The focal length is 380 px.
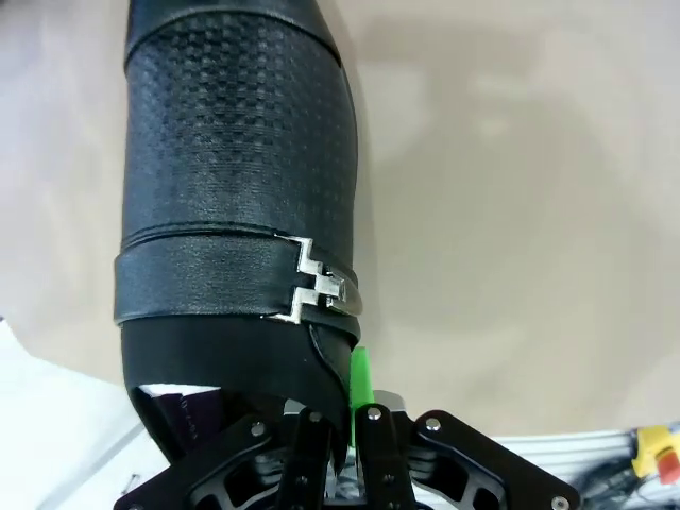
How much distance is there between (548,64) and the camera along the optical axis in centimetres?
14.2

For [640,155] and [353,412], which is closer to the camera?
[353,412]

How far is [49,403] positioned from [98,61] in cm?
151.2

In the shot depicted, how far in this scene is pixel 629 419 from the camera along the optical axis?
0.222 metres

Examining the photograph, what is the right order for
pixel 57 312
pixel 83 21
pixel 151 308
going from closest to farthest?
pixel 151 308, pixel 83 21, pixel 57 312

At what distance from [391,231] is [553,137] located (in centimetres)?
9.5

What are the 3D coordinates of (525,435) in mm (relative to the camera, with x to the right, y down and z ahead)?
(139, 130, 246)

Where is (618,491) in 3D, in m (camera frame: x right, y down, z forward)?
(0.448, 0.368, 0.420)

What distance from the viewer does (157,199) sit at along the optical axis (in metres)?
0.100

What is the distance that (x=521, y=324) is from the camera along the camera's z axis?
20.6 cm

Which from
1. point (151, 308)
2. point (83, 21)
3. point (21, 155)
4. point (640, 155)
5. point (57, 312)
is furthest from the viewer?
point (57, 312)

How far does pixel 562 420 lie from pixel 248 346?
25.1 cm

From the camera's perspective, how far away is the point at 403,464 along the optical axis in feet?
0.271

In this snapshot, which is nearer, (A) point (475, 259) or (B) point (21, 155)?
(A) point (475, 259)

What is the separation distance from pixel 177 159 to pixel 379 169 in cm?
10.7

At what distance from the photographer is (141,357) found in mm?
96

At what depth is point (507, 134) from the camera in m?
0.162

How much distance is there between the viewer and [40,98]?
0.200 metres

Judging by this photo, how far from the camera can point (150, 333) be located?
0.096 meters

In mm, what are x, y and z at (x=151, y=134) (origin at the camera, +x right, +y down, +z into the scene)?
(-56, -38, 102)

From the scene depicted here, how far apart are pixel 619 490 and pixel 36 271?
2.710 ft

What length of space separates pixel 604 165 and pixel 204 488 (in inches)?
8.16

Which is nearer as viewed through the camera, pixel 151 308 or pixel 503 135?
pixel 151 308
